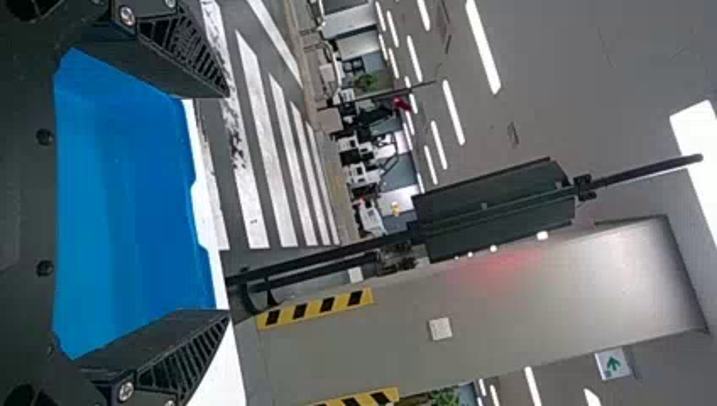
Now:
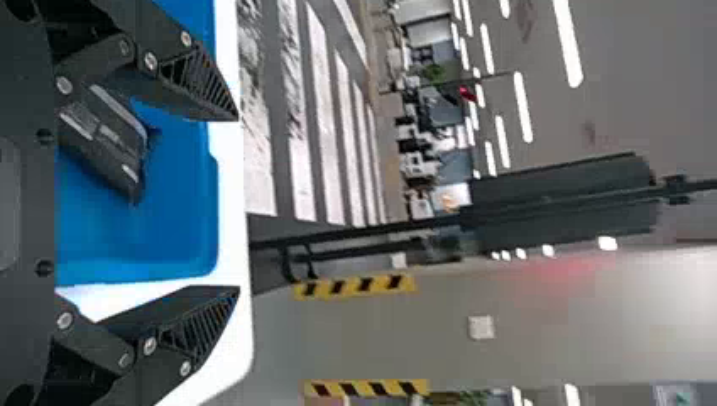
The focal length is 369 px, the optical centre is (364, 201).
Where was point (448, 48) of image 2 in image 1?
[378, 58]
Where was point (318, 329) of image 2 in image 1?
[286, 355]
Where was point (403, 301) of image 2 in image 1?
[365, 316]
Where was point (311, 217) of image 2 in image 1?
[265, 244]
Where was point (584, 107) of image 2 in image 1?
[507, 110]
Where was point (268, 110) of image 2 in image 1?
[209, 145]
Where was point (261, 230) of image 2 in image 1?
hidden
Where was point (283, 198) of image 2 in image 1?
[235, 231]
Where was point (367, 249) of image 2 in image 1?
[324, 269]
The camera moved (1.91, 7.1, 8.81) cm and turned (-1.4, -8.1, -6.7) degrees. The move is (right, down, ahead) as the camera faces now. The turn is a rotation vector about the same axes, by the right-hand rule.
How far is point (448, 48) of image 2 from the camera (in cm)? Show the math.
Match in image 1: (378, 58)
Lens distortion: small
Corrected for the turn = (378, 58) rotated by (1.4, 8.1, 6.7) degrees = (449, 51)
Disparity in y = 51 − 48 = 3 px, too small to triangulate
Depth by eye ≈ 768.7 cm
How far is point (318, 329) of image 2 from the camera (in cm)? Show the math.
Match in image 1: (286, 355)
Lens distortion: small
Corrected for the turn = (286, 355) rotated by (1.4, 8.1, 6.7) degrees = (323, 334)
Disparity in x = 323 − 318 = 5 px, too small to triangulate
Depth by eye ≈ 240.3 cm
